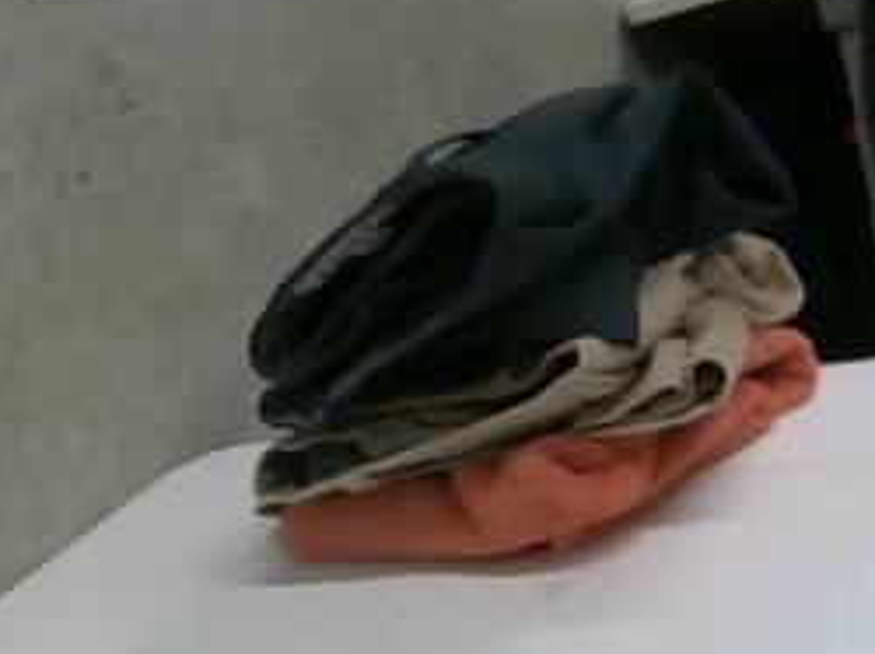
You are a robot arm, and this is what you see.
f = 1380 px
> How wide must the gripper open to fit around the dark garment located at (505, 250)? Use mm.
95 millimetres
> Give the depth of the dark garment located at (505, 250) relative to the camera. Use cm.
54.2 centimetres
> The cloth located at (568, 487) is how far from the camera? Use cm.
57.7 centimetres
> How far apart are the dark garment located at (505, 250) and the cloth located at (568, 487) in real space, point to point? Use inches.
4.1 inches
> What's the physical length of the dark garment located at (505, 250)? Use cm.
24.8 centimetres
